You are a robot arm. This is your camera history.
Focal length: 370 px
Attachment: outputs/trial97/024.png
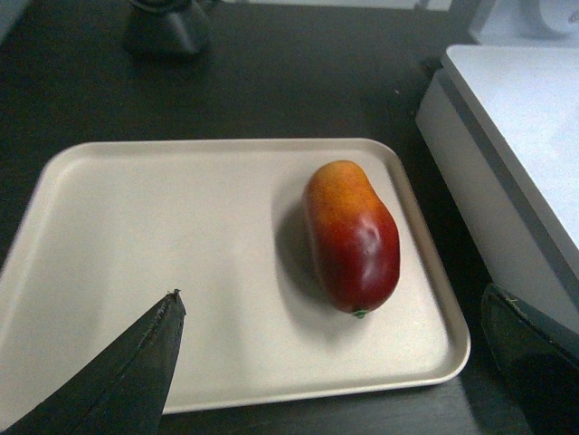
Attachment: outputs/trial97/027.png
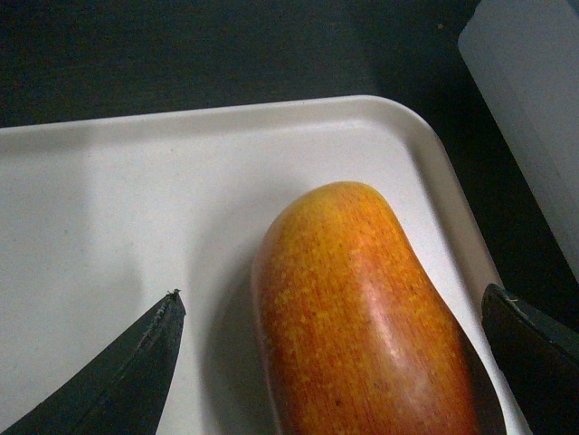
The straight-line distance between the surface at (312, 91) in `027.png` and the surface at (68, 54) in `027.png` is 12.1 centimeters.
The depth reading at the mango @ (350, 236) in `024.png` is 22.1 centimeters.
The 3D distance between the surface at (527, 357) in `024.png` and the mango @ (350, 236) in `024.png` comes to 14.3 centimeters.
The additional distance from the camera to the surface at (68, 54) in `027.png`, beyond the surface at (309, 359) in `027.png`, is 9.5 centimeters.
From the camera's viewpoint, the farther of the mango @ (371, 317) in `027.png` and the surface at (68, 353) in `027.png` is the surface at (68, 353) in `027.png`.
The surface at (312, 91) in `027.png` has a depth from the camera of 18.4 centimeters.
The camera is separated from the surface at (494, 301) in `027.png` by 9.4 centimeters.
